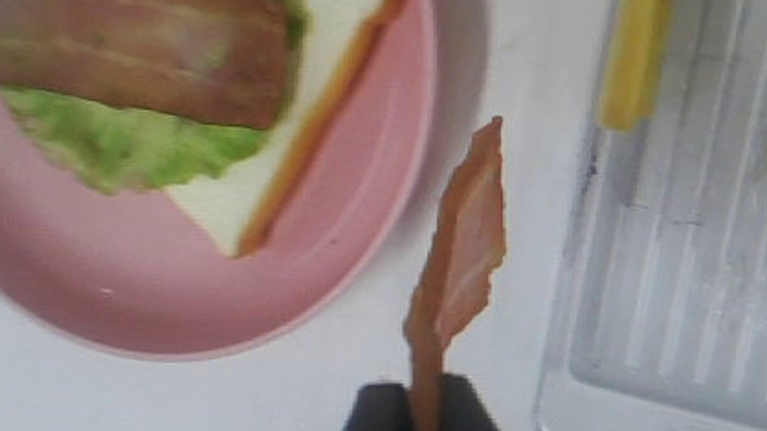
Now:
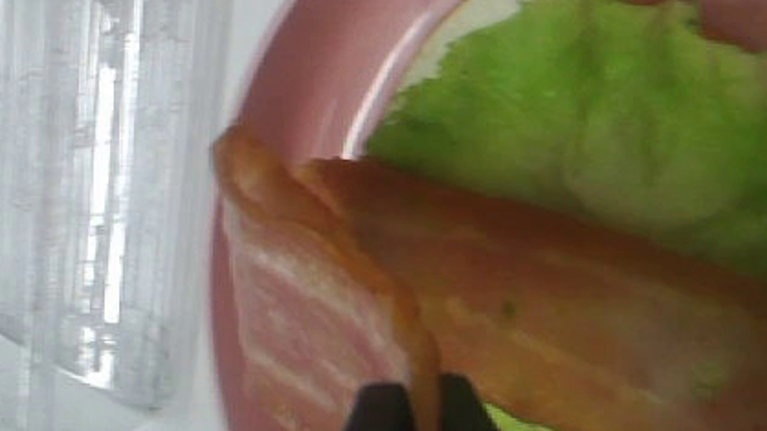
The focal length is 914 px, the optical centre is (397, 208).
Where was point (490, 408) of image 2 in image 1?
[98, 104]
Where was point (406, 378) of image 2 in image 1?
moved
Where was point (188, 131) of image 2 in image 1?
out of view
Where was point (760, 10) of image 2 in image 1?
out of view
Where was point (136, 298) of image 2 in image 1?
out of view
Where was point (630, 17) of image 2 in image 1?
out of view
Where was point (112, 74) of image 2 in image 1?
out of view
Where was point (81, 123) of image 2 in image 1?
out of view
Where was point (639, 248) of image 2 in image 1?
out of view
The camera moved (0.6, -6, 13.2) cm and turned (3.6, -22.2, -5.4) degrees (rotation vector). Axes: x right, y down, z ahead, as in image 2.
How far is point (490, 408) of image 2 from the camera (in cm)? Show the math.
In image 1: (98, 104)
Lens distortion: small
Without the rotation = (98, 104) rotated by (-3.6, 22.2, 5.4) degrees = (470, 156)
Disparity in y = 156 - 408 = -252 px
Pixels from centre = 156 - 208 = -52 px
Depth = (focal length × move down - pixels from centre × move ahead) / disparity = (914 × (-6) - (-52) × 13.2) / (-252) = (-5484 - (-686.4)) / (-252) = -4797.6 / (-252) = 19.0 cm
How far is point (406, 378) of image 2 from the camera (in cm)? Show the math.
In image 1: it moved, so can't triangulate
Estimated depth ≈ 11.5 cm
